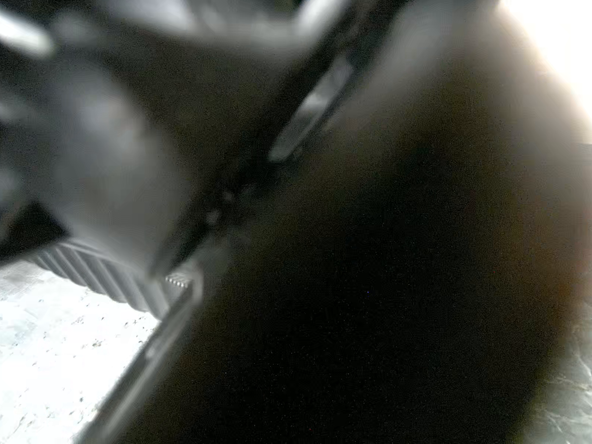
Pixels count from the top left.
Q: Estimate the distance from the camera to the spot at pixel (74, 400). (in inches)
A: about 6.7 in
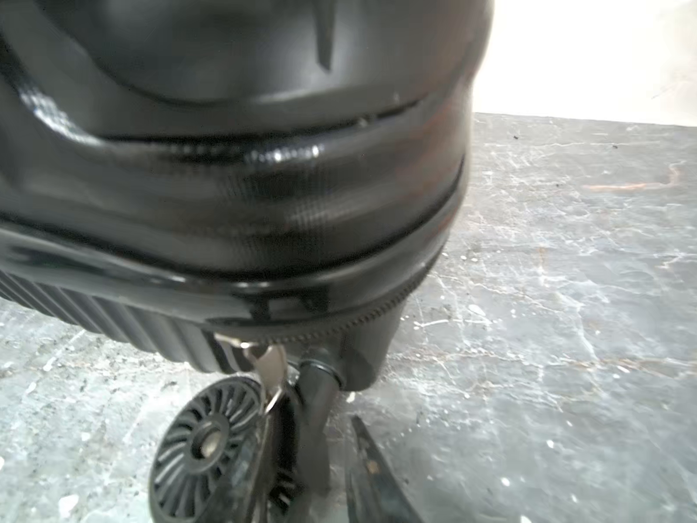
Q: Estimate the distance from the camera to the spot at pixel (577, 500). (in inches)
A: about 5.6 in
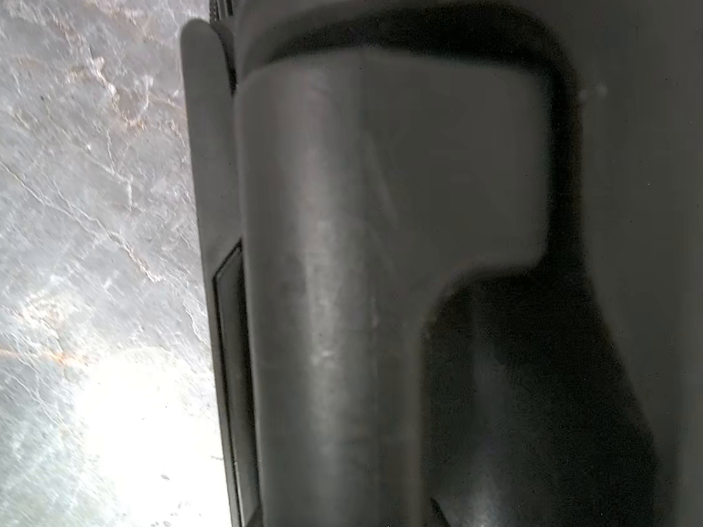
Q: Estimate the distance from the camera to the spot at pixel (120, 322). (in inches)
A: about 9.5 in
